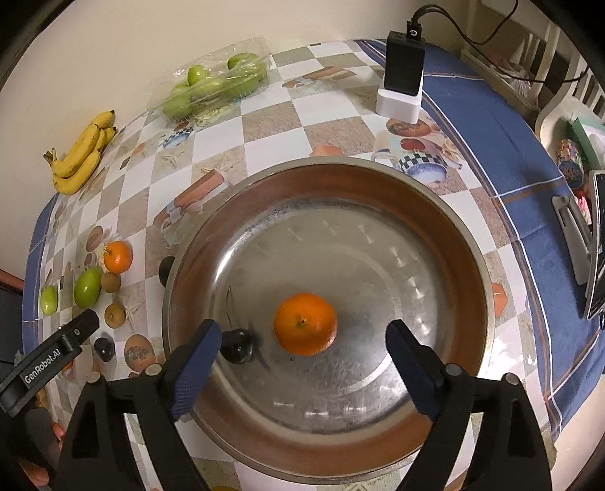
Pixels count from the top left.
Q1. How far away from the viewer does the table @ 272,125 sit?
A1. 23.0 centimeters

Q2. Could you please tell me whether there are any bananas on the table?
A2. Yes, there is a bunch of yellow bananas on the table.

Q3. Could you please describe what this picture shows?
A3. A gripper reaches over a large metal bowl holding an orange fruit and a small dark item, on a table with a checkered cloth where bananas, green fruit and other produce are set out.

Q4. How distant is the black charger @ 404,74 from the surface at 400,355?
A4. 24.3 centimeters

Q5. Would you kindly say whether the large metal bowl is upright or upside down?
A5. Upright, with its open side up

Q6. What depth does the camera see the steel bowl @ 488,298 at?
A6. 11.4 centimeters

